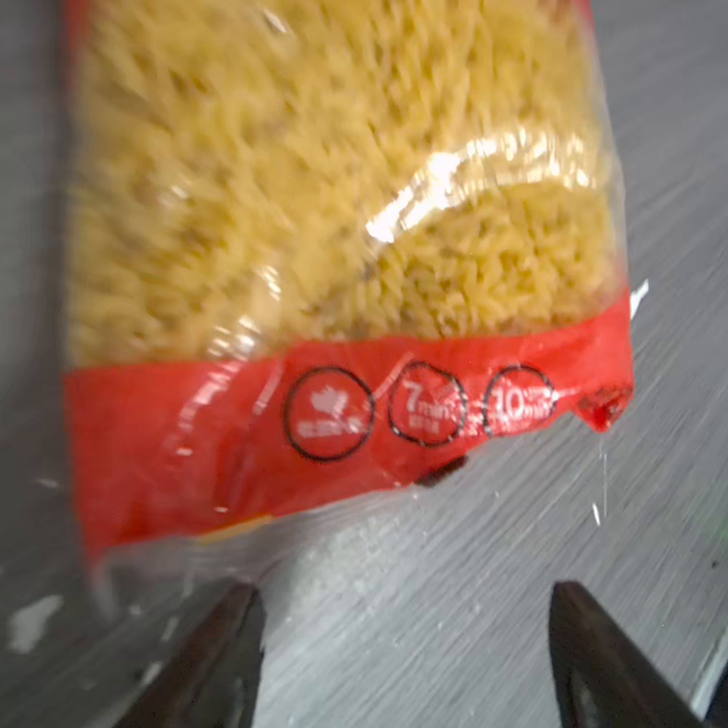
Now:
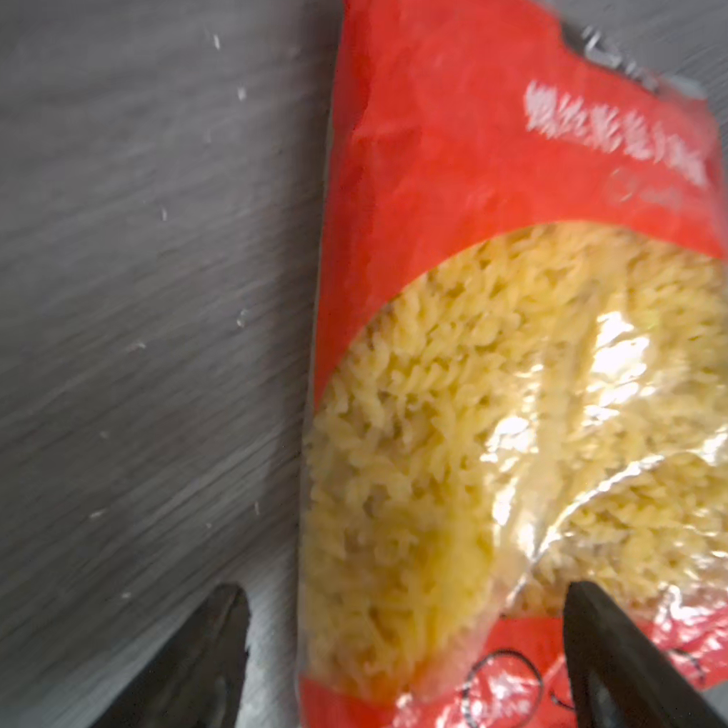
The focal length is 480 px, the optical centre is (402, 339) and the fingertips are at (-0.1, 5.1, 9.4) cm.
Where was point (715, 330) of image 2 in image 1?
[549, 53]
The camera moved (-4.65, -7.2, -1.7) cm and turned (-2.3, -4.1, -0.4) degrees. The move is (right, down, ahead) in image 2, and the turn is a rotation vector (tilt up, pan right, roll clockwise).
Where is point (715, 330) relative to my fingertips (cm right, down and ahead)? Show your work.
Same point in image 1: (549, 53)
Lens distortion: small
Corrected for the turn = (549, 53) rotated by (2.3, 4.1, 0.4) degrees = (594, 20)
Disparity in y = 20 - 330 = -310 px
Pixels from centre = 20 - 339 = -319 px
Depth = (focal length * move down - pixels from centre * move ahead) / disparity = (480 * (-7.2) - (-319) * (-1.7)) / (-310) = (-3456 - 542.3) / (-310) = -3998.3 / (-310) = 12.9 cm
Right of the camera = (x - centre x) * depth / focal length = (715 - 402) * 12.9 / 480 = 8.4 cm
Down from the camera = (y - centre y) * depth / focal length = (330 - 339) * 12.9 / 480 = -0.2 cm
From the fingertips = (right, down, depth) - fingertips = (8.4, -0.2, 12.9) - (-0.1, 5.1, 9.4) = (8.5, -5.3, 3.5) cm
If I closed now, would that point be between the fingertips? no
